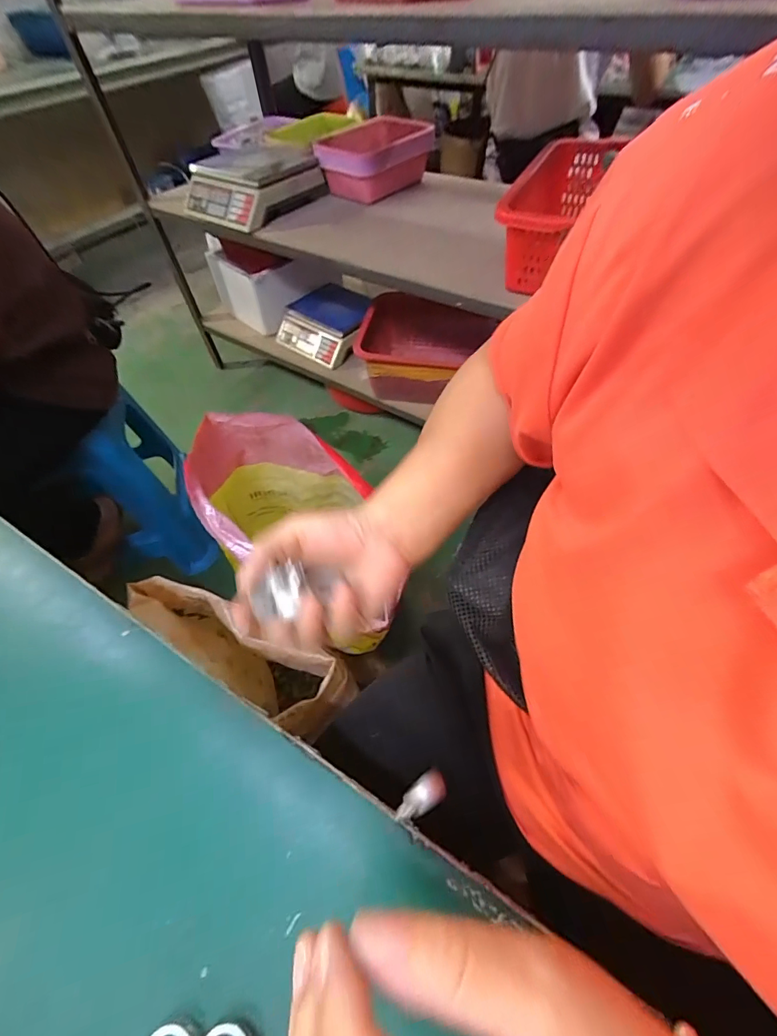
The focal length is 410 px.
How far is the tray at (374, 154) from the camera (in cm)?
113.0
